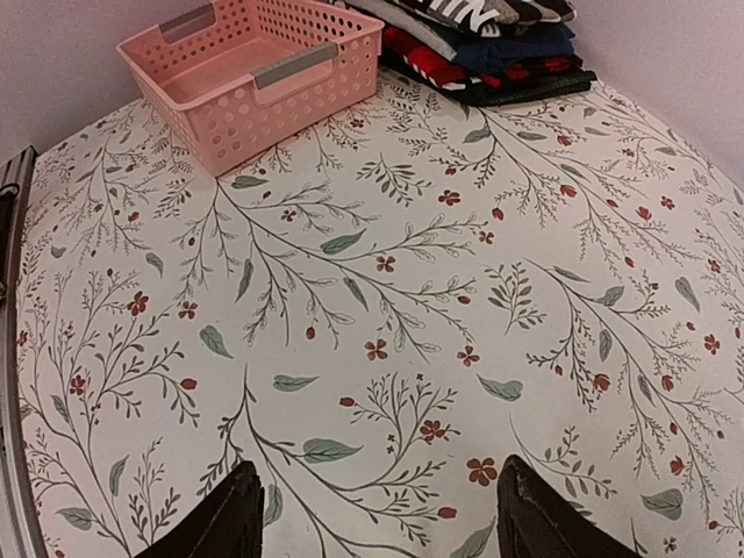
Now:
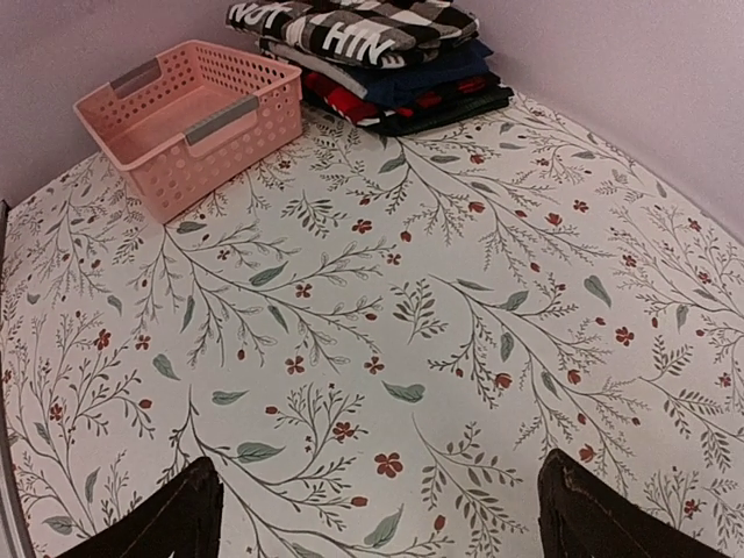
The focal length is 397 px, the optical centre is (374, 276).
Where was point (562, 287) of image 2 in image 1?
[655, 286]
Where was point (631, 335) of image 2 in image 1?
[718, 344]
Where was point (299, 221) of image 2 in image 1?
[377, 185]
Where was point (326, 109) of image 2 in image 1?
[400, 71]
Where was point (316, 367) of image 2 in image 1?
[402, 354]
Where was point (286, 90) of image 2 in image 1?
[365, 42]
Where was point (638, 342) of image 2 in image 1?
[723, 352]
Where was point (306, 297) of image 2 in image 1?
[388, 271]
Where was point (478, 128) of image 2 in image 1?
[561, 109]
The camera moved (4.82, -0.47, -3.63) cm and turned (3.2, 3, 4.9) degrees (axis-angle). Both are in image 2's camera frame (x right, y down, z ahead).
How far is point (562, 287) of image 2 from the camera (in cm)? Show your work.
Same point in image 1: (655, 286)
Lens distortion: too large to triangulate
Depth ~ 29.2 cm
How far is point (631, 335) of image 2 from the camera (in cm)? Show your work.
Same point in image 1: (718, 344)
Lens distortion: too large to triangulate
Depth ~ 26.2 cm
